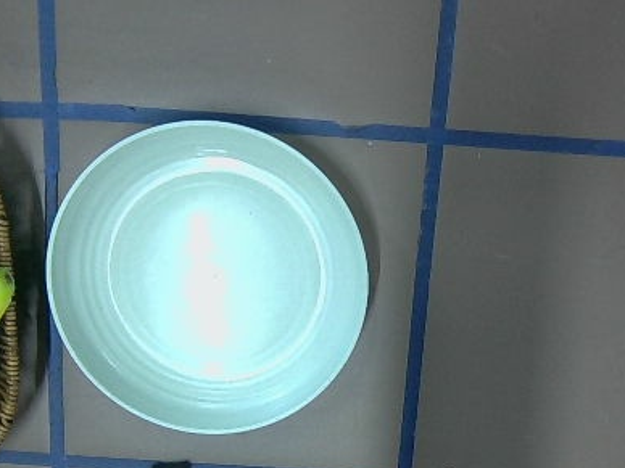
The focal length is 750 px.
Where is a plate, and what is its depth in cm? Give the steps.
Pixel: (208, 261)
Opposite edges: (47, 277), (368, 277)
Span in the image = 368 - 47 = 321 px
Physical span ≈ 19.7 cm
Depth = focal length · physical span / span in the image = 750 · 19.7 / 321 = 46.0 cm
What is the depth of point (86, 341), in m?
0.477
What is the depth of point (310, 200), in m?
0.462
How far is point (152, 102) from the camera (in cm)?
46.2
